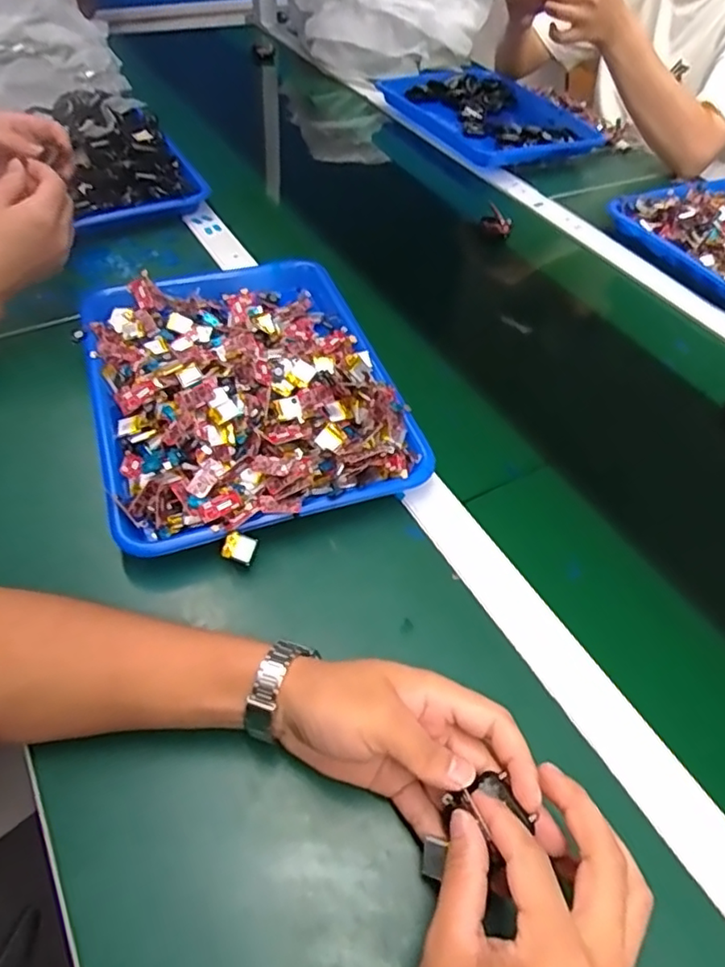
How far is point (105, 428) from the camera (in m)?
0.519
